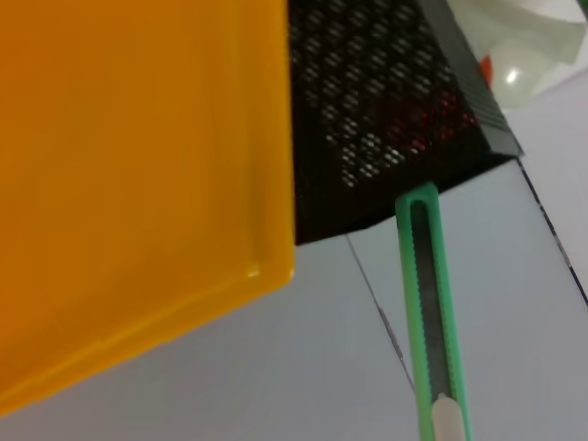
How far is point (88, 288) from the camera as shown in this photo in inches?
7.15

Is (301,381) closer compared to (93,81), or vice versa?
(93,81)

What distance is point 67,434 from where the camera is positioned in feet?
1.13

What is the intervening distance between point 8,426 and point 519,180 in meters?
0.70

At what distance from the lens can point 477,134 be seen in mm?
177

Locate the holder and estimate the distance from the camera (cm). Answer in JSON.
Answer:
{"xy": [384, 103], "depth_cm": 18.9}

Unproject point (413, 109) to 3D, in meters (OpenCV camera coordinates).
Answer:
(0.036, -0.034, 0.184)

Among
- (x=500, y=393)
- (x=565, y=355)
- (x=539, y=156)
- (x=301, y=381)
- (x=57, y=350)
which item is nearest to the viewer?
(x=57, y=350)

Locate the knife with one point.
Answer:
(434, 314)

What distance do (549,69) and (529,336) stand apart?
0.38 m

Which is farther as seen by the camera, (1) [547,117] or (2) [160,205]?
(1) [547,117]

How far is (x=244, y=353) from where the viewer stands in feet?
1.44

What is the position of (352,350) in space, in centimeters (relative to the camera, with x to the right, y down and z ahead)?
(4.9, 10.8, 50.8)

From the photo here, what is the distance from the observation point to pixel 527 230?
79.5 centimetres

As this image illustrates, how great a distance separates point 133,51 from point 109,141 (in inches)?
1.03

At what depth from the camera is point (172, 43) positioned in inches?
5.34

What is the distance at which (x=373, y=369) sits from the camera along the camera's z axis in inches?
20.32

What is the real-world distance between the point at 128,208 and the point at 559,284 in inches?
29.50

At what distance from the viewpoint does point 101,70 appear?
156 millimetres
